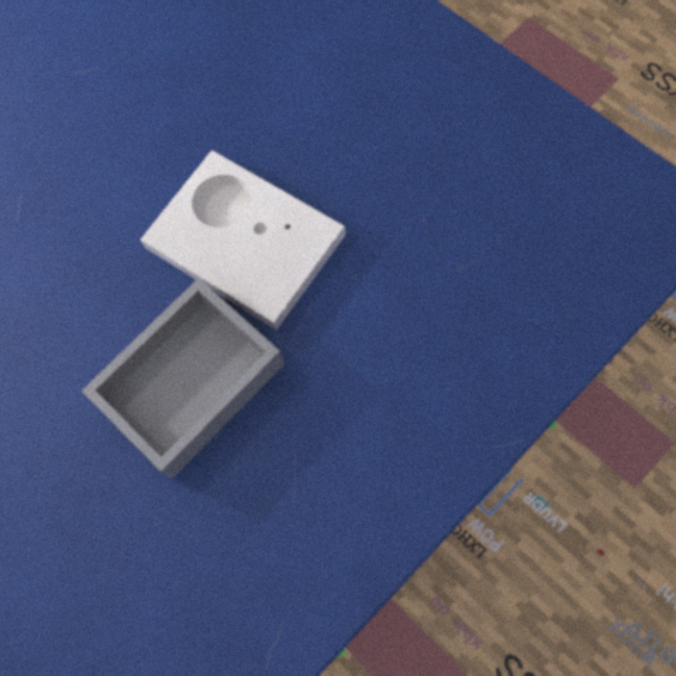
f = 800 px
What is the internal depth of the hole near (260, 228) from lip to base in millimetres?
5
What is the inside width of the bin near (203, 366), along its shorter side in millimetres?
55
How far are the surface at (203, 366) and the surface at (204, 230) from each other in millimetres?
85
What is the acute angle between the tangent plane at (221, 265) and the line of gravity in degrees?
90
